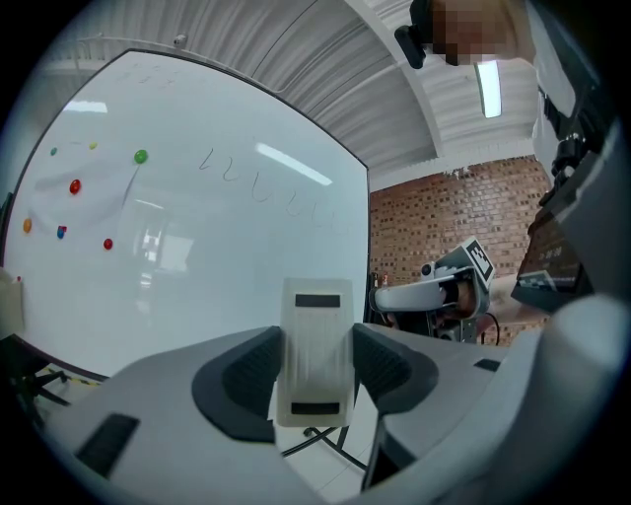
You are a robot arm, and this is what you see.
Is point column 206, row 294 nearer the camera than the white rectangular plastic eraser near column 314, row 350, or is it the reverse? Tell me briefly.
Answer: The white rectangular plastic eraser near column 314, row 350, I think.
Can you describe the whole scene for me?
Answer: A gripper with dark finger pads holds a pale rectangular object in front of a large whiteboard with colorful round magnets and some faint pen strokes on it. To the right are a brick wall and some grey and white equipment, and part of a person can be seen at the upper right. Overhead is a pale, ridged ceiling with a bright light.
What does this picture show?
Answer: It shows a gripper holding a pale rectangular block, possibly an eraser, in front of a whiteboard dotted with colorful magnets.
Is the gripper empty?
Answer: No, it's holding a pale block.
